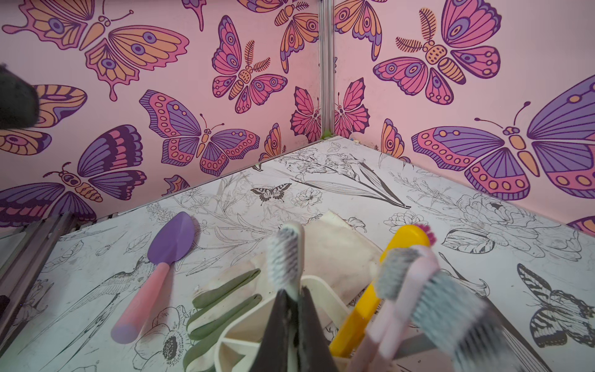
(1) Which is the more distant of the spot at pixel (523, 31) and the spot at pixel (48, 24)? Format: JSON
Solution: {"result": "spot at pixel (48, 24)"}
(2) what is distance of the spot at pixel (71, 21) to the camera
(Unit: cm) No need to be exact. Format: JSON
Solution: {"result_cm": 37}
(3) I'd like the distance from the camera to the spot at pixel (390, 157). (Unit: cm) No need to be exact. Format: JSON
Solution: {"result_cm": 51}
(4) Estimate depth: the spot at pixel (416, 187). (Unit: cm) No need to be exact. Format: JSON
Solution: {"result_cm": 41}
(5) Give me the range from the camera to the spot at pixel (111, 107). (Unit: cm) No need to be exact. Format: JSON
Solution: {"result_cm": 44}
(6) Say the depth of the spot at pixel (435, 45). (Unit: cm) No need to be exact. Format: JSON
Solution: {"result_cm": 40}
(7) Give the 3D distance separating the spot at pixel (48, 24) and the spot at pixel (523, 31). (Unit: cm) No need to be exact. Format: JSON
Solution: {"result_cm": 76}
